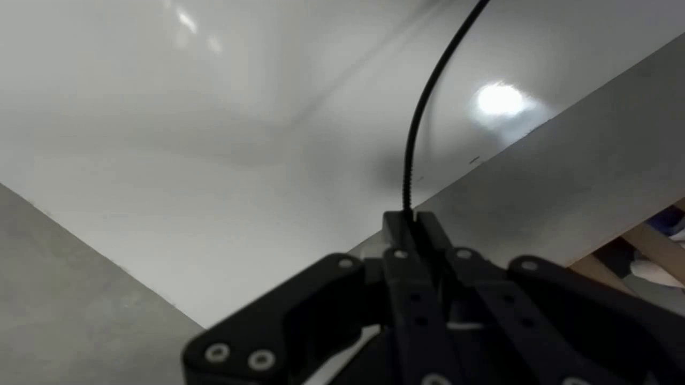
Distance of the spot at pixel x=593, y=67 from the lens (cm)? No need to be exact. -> ~23cm
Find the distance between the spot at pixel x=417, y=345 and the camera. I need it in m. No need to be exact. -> ~0.08m
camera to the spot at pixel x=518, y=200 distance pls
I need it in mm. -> ~270mm
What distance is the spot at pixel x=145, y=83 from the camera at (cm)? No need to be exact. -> ~17cm
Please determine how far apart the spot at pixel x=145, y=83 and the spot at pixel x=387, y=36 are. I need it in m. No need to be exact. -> ~0.11m
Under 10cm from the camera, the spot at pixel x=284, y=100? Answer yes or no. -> no
